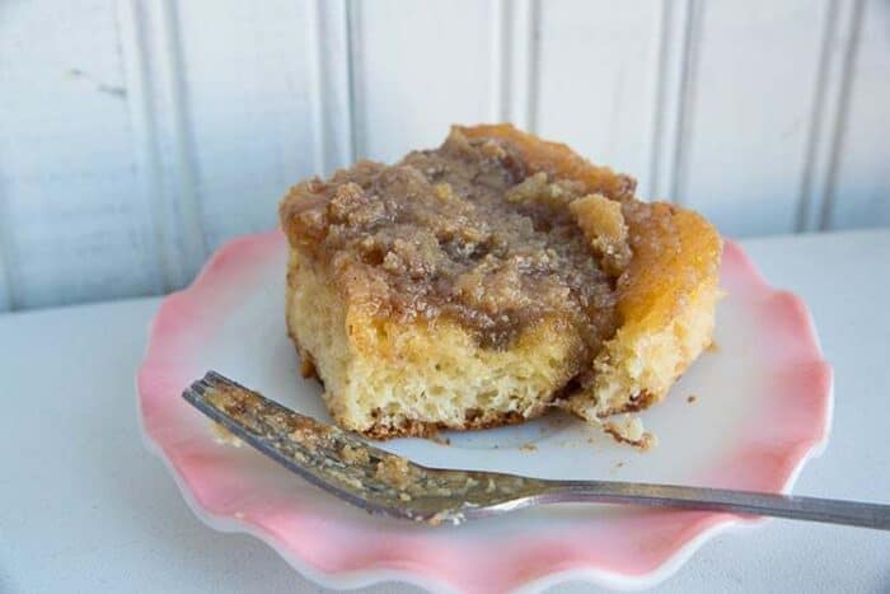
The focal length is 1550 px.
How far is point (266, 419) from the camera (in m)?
0.311
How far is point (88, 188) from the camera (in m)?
0.396
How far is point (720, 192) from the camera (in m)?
0.443
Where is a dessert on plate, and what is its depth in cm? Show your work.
Location: (493, 289)
Edge pixels: (287, 281), (715, 293)
Span in the image = √((715 − 287)² + (293 − 281)²) = 428 px
Actual span ≈ 9.0 cm
Distance = focal length × actual span ÷ span in the image = 1550 × 9.0 ÷ 428 = 32.6 cm
